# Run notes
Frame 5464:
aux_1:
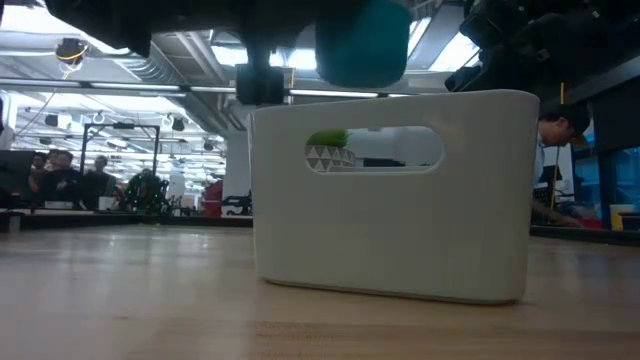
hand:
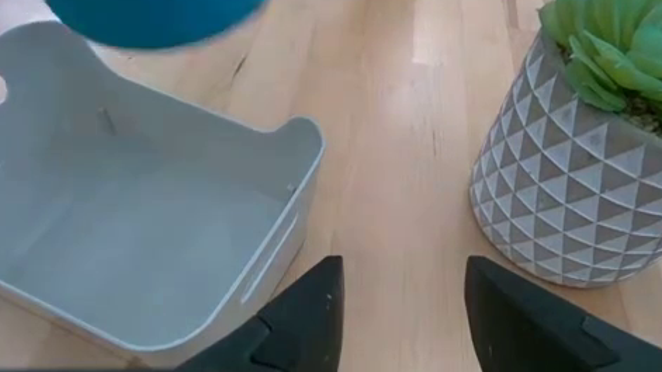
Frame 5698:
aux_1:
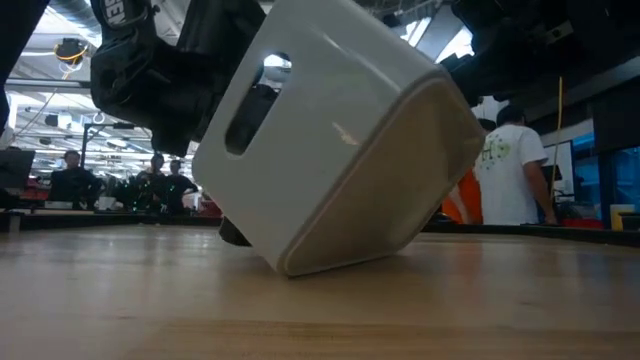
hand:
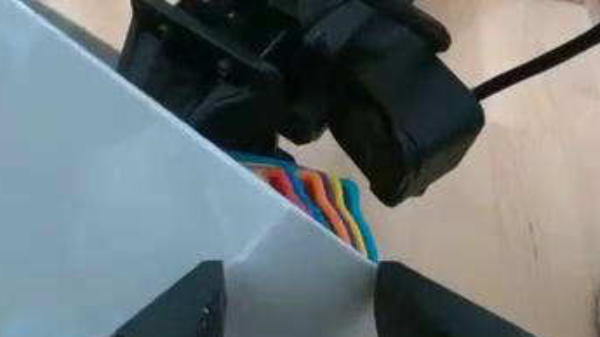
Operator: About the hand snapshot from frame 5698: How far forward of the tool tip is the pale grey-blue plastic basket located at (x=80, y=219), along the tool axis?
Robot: Counting only the direction the gripper points, the pale grey-blue plastic basket located at (x=80, y=219) is ahead of the jaw tips by 2.8 cm.
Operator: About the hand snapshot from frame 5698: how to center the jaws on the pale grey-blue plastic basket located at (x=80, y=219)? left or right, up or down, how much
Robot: The sideways and vertical offset from the gripper's axis to the pale grey-blue plastic basket located at (x=80, y=219) is 5.1 cm left and 0.4 cm up.
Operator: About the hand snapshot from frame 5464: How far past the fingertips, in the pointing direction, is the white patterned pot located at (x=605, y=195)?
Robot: The remaining forward travel before the fingers are even with the white patterned pot located at (x=605, y=195) is 10.8 cm.
